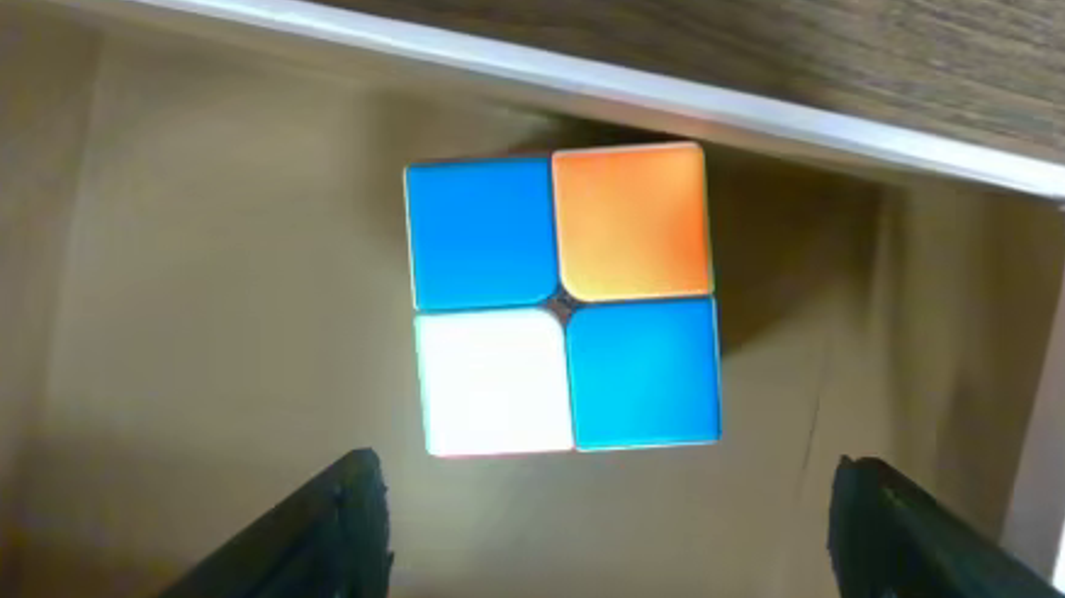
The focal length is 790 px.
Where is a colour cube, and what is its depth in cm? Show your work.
Pixel: (558, 239)
Edges: (416, 312), (712, 291)
Size in pixels = √((712 − 416)² + (312 − 291)²) = 297 px
Actual size ≈ 4.9 cm
Depth = focal length × actual size / size in pixels = 790 × 4.9 / 297 = 13.0 cm
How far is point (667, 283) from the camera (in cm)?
12.7
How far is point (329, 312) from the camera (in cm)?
18.5
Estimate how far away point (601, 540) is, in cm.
18.6
